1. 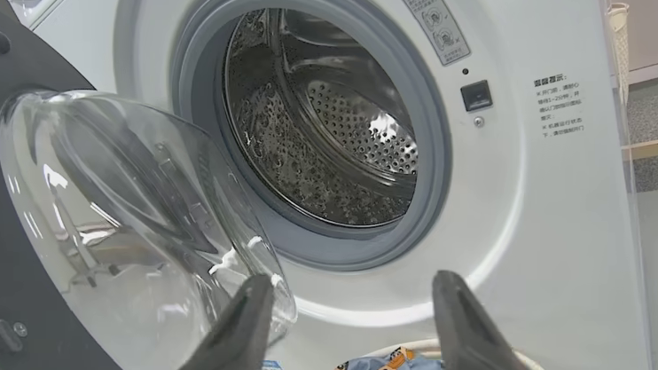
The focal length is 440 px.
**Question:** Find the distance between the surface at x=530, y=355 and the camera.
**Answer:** Somewhere near 0.471 meters.

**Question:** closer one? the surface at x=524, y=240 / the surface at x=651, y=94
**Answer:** Should be the surface at x=524, y=240.

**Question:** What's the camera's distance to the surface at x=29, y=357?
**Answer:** Depth: 0.199 meters.

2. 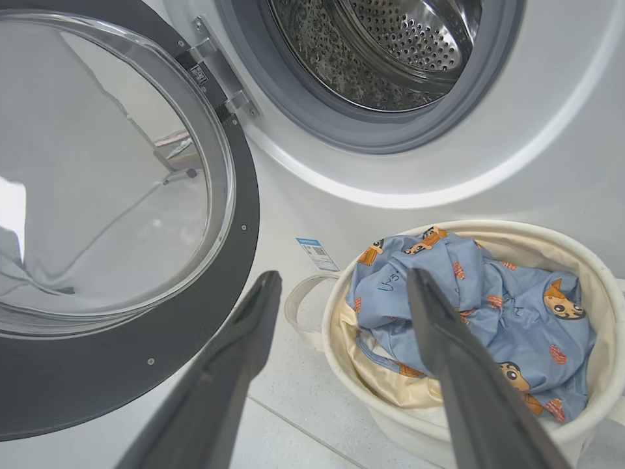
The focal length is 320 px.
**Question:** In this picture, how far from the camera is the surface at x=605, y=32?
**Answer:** About 0.206 meters.

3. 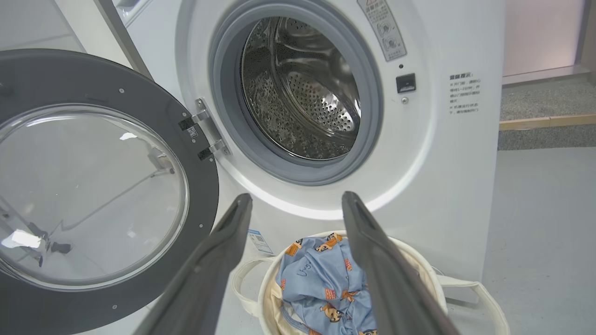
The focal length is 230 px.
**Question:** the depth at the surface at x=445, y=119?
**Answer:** I'd say 0.285 meters.

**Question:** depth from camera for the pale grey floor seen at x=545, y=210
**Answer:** The camera is 0.595 meters from the pale grey floor seen at x=545, y=210.

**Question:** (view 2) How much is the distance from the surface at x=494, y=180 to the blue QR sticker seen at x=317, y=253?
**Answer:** About 0.437 meters, straight-line.

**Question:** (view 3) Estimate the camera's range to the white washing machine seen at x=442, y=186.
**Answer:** Roughly 0.337 meters from the viewpoint.

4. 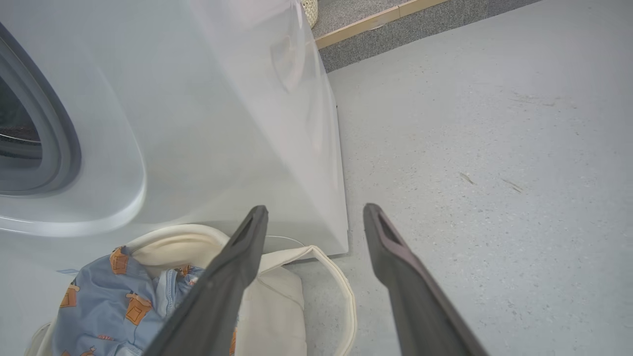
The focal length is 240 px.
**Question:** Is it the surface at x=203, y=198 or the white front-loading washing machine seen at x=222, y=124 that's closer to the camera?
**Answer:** The white front-loading washing machine seen at x=222, y=124 is in front.

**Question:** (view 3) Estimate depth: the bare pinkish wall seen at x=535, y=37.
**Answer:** The bare pinkish wall seen at x=535, y=37 sits about 0.878 meters away.

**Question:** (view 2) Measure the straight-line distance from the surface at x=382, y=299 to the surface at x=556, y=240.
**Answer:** About 0.200 meters, straight-line.

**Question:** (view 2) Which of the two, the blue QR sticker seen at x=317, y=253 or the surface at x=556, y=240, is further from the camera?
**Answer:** The blue QR sticker seen at x=317, y=253 is farther.

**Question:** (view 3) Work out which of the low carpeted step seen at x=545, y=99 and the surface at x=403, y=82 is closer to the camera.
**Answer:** That's the surface at x=403, y=82.

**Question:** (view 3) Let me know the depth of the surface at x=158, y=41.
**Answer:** Somewhere near 0.448 meters.

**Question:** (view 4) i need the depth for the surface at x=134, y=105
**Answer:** 0.177 meters, roughly.

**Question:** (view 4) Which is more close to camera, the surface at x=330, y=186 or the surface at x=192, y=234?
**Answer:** That would be the surface at x=192, y=234.

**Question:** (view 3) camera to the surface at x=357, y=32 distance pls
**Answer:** I'd estimate 0.294 meters.

